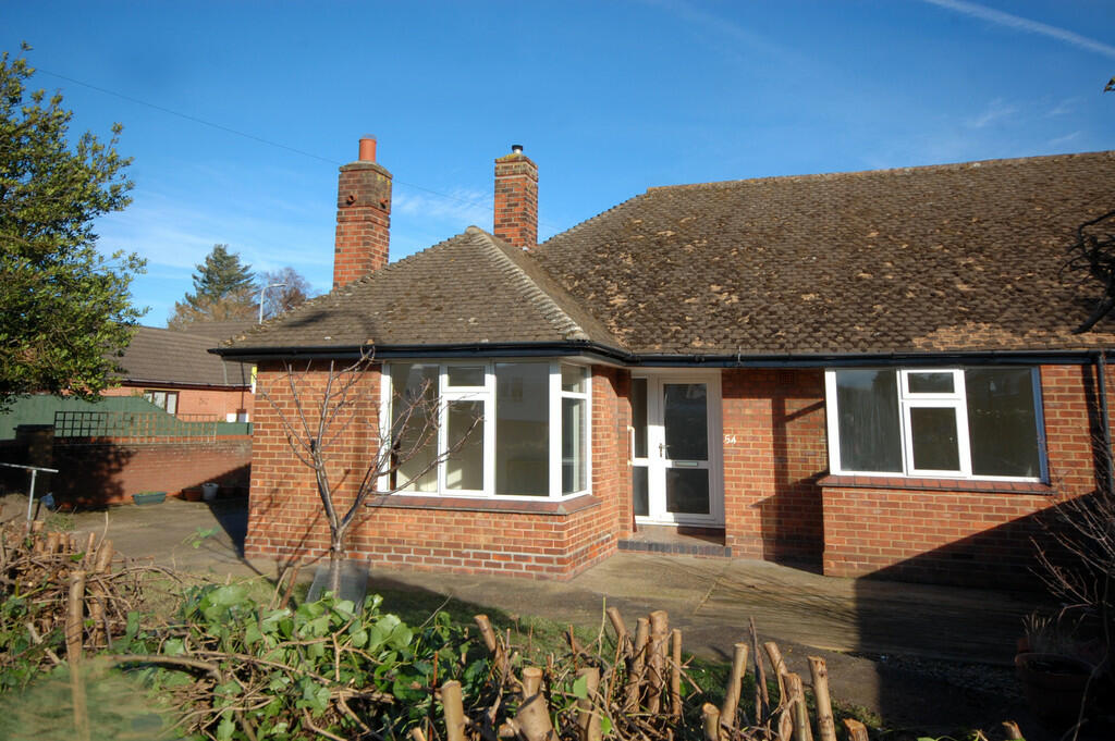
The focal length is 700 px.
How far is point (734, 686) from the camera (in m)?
2.50
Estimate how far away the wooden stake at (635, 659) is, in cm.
281.1
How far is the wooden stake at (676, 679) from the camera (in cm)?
277.9
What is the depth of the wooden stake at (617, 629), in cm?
298.7
